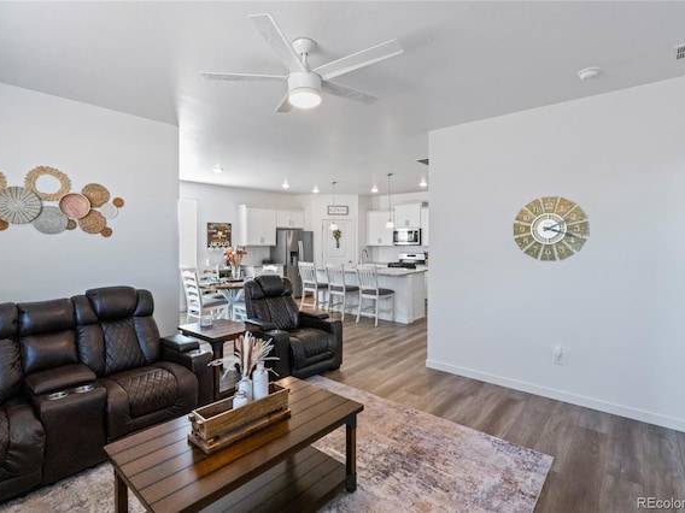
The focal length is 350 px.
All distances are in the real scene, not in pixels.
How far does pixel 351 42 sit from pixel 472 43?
786 millimetres

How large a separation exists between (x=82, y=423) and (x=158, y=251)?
6.65ft

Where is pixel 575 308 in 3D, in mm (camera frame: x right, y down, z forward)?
(2143, 482, 3350)

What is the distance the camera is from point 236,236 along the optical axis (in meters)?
8.34

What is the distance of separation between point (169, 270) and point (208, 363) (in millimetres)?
1504

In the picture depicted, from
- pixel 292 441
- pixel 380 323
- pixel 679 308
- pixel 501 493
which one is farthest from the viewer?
pixel 380 323

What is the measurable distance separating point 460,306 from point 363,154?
259 centimetres

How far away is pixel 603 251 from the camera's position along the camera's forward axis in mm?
3218

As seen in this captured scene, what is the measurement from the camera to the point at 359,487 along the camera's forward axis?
215 cm

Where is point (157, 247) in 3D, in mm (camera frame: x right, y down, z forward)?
(-2031, -100, 3798)

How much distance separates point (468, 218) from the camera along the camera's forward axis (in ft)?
12.9

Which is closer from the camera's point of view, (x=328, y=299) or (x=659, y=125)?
(x=659, y=125)

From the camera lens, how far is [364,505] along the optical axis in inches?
78.8

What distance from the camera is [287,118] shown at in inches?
145

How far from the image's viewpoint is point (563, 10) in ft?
6.60

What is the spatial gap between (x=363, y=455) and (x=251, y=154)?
422 cm

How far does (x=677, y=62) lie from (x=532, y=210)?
142cm

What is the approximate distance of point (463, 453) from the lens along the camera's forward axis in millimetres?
2512

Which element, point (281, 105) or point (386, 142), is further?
point (386, 142)

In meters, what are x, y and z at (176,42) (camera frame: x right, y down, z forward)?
(-1.08, -1.39, 2.26)

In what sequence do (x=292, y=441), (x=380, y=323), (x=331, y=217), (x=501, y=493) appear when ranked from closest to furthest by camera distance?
(x=292, y=441)
(x=501, y=493)
(x=380, y=323)
(x=331, y=217)

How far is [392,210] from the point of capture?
30.5 feet
